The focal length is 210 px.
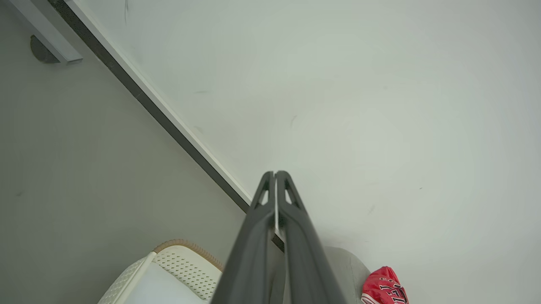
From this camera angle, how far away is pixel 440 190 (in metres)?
0.630

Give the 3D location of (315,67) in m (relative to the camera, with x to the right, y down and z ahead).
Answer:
(0.111, -0.229, 0.498)

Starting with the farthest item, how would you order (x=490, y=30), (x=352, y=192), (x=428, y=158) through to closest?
(x=352, y=192) → (x=428, y=158) → (x=490, y=30)

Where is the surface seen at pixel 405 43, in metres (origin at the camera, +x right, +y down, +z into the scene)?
(0.301, -0.262, 0.443)

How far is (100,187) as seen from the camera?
0.447 metres

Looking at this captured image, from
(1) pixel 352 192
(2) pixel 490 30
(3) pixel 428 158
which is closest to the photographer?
(2) pixel 490 30

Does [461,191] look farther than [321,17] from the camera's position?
Yes

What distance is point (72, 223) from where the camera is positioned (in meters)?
0.380

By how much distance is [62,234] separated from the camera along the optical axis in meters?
0.362

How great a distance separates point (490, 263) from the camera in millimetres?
770

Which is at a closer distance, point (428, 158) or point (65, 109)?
point (65, 109)

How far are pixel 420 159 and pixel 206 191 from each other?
26.50 inches

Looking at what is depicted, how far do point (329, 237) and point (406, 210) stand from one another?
0.982 feet

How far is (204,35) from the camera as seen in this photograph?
0.495 meters

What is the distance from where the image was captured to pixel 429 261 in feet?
2.680

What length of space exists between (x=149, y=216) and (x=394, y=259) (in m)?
0.932

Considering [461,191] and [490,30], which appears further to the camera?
[461,191]

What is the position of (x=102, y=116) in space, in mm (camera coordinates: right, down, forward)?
(-429, -114, 510)

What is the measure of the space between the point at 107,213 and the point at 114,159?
13.5 centimetres

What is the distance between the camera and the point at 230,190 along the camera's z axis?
0.762m

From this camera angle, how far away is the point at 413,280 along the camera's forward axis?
2.959 ft

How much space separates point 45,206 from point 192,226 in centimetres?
32.7

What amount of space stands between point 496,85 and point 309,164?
1.631 ft
